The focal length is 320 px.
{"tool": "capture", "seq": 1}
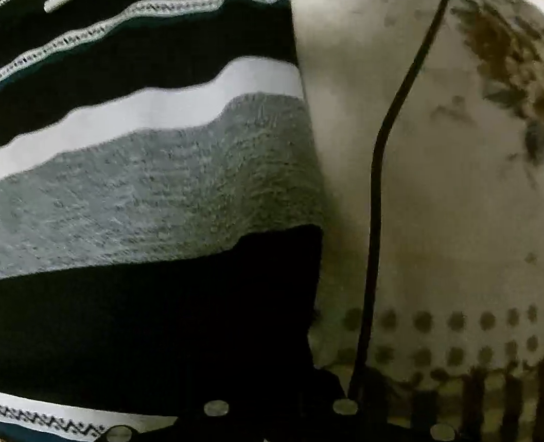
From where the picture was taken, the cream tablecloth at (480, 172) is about 5.9 inches away.
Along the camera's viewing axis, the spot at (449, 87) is 6.4 inches out.
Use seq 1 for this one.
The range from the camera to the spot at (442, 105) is 6.3 inches.
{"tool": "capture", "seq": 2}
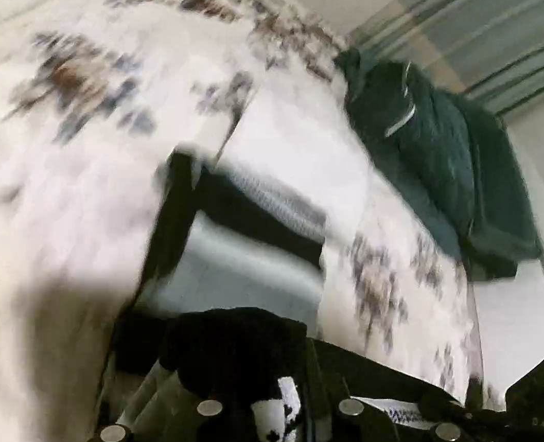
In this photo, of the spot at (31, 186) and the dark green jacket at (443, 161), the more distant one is the dark green jacket at (443, 161).
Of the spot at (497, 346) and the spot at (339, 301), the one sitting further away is the spot at (497, 346).
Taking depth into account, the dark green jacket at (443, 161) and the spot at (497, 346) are 26.6 inches apart.
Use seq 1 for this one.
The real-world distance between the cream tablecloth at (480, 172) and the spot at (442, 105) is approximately 1.8 inches.
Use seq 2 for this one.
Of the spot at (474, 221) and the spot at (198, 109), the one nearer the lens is the spot at (198, 109).
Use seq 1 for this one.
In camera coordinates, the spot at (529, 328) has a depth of 5.1 inches.
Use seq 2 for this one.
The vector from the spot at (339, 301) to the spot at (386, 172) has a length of 16.4 inches.
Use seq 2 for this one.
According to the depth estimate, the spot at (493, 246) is 30.6 inches from the camera.
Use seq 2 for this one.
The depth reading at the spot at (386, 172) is 28.4 inches.
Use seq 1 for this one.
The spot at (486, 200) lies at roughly 5.8 inches from the camera.
